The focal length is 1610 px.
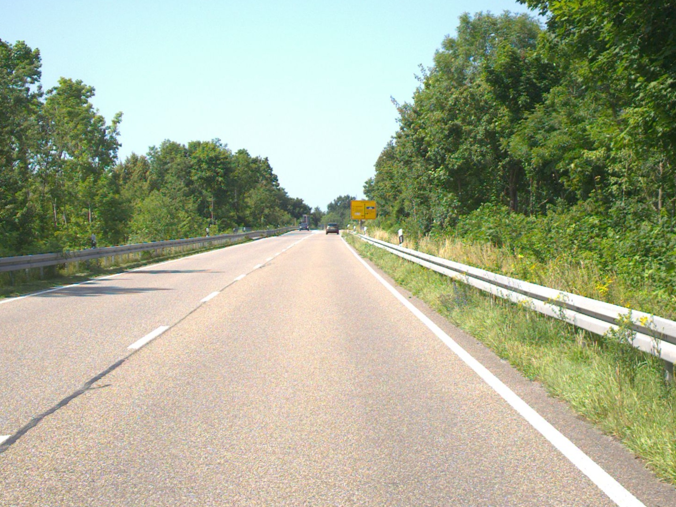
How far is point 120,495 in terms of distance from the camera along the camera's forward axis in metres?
8.93

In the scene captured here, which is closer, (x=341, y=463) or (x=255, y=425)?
(x=341, y=463)

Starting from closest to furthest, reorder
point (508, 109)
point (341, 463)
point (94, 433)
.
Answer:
point (341, 463) < point (94, 433) < point (508, 109)

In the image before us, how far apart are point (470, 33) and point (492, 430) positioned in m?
59.2

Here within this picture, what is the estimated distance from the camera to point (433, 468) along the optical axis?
32.5ft

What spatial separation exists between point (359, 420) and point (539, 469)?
2.72 m

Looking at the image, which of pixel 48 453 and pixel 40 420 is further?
pixel 40 420

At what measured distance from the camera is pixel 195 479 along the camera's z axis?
373 inches

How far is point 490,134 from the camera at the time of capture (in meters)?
63.0

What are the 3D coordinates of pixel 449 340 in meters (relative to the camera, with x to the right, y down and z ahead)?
(1.42, 1.09, 20.46)

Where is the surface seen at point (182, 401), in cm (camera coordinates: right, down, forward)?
(-130, 123, 1349)

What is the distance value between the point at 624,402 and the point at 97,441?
3710 mm

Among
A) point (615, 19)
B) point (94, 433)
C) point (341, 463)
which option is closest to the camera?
point (341, 463)

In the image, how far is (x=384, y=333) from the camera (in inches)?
847

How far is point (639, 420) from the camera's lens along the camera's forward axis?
11.0m

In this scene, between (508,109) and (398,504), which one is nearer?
(398,504)

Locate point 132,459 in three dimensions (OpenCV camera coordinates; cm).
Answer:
(-132, 131, 1033)

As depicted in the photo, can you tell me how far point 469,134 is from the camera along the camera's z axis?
6535cm

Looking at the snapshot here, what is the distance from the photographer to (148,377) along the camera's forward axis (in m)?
15.4

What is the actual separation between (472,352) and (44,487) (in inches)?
384

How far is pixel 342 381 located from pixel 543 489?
6128 millimetres

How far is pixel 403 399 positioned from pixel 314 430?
7.04ft

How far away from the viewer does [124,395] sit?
13.8 m
